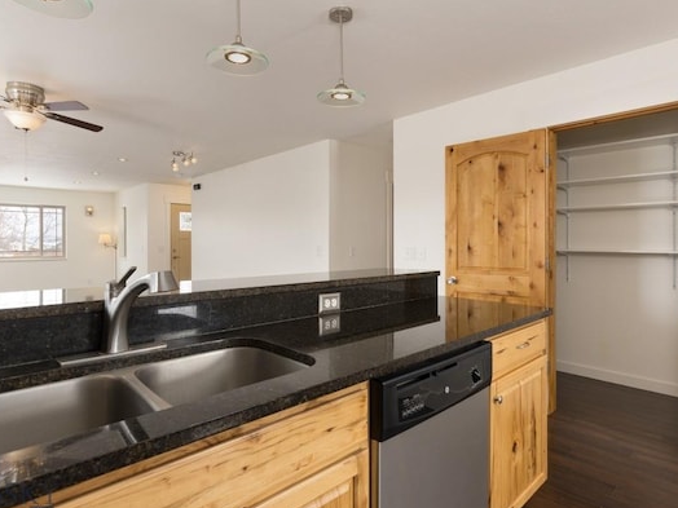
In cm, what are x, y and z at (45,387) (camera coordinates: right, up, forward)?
(-72, -33, 94)

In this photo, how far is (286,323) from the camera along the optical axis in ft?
5.16

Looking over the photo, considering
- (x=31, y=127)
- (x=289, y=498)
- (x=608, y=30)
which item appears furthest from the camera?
(x=31, y=127)

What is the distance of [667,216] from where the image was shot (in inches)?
135

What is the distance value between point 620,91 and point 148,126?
13.2 feet

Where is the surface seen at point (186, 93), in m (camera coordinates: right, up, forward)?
(-1.24, 1.31, 3.18)

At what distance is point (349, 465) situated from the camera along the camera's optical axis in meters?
1.01

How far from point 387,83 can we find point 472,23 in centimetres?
86

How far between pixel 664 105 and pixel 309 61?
85.4 inches

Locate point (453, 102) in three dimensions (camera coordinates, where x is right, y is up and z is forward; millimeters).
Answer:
(966, 1290, 3469)

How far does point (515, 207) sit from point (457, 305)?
54.4 inches

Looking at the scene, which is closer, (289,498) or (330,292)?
(289,498)

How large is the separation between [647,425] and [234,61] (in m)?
3.41

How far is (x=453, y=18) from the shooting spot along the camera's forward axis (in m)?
2.20

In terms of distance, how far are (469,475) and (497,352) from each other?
450 millimetres

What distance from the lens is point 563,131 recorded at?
3.15 m

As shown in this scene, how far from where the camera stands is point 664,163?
3.43 m

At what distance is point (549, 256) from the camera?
2975 millimetres

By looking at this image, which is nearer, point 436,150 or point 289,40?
point 289,40

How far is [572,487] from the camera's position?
213 centimetres

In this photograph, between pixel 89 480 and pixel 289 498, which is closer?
pixel 89 480

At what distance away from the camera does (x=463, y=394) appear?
4.46 ft

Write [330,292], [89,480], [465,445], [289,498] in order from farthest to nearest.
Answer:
[330,292], [465,445], [289,498], [89,480]
